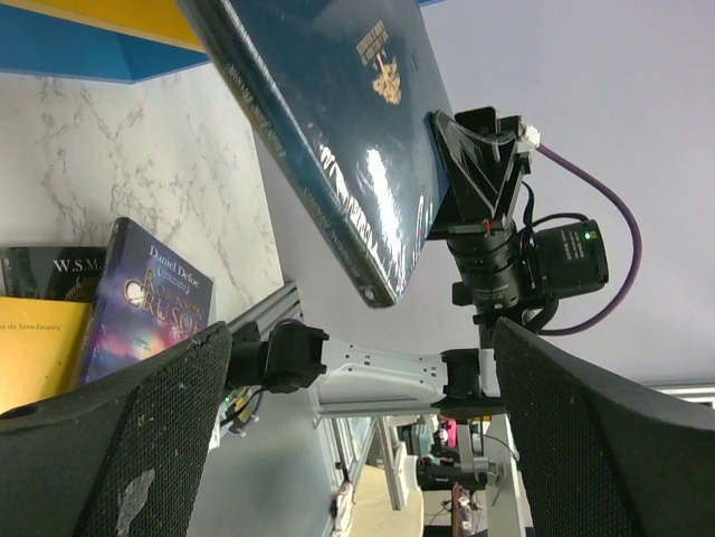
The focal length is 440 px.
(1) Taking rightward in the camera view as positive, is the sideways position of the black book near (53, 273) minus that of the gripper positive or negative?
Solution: Negative
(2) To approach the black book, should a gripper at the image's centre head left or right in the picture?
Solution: Left
